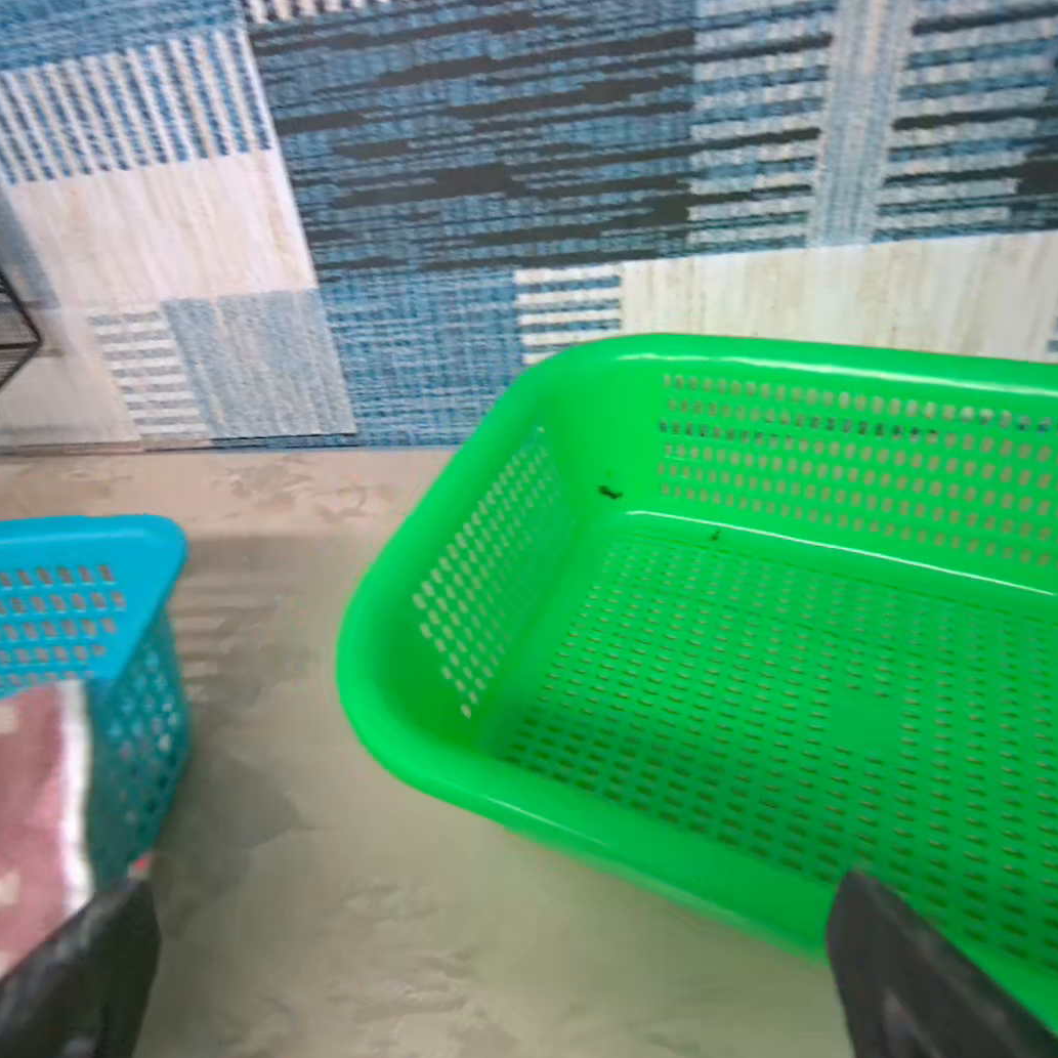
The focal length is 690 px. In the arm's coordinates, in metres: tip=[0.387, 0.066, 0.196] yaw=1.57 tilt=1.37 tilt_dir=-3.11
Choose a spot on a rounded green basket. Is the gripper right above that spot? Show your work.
Rounded green basket: at (1040, 639)
Where the gripper would land: below the picture
Error right in the picture ~ 0.230 m
Error up in the picture ~ 0.173 m
Picture right, in the arm's axes = (cos(yaw), sin(yaw)) = (cos(1.57), sin(1.57)) = (0.001, 1.000)
Picture up, in the arm's axes = (-sin(yaw), cos(yaw)) = (-1.000, 0.001)
Move = error right * picture right + error up * picture up = 0.230 * (0.001, 1.000) + 0.173 * (-1.000, 0.001) = (-0.173, 0.230) m
New position = tip + move = (0.387, 0.066) + (-0.173, 0.230) = (0.214, 0.296) m
Distance to move = sqrt((-0.173)**2 + 0.230**2) = 0.288 m
Lined up (within 0.02 m)? 0.288 >= 0.02, so no
